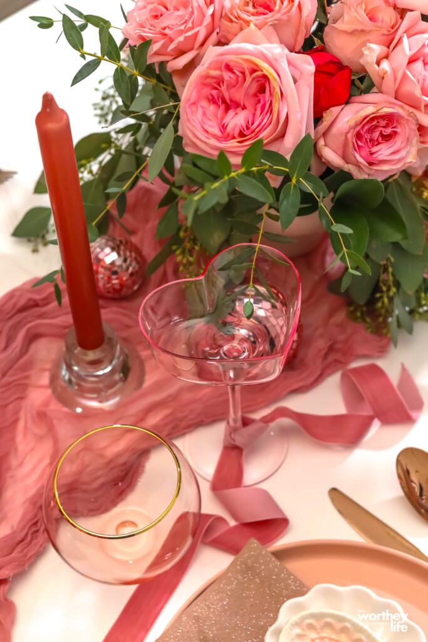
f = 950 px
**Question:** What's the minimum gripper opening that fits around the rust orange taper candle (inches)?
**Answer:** 0.7in.

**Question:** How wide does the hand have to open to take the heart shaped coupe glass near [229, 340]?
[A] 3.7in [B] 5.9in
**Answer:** [A] 3.7in

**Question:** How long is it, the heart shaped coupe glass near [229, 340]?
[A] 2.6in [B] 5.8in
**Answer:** [B] 5.8in

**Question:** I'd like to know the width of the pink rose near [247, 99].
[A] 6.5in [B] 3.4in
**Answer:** [B] 3.4in

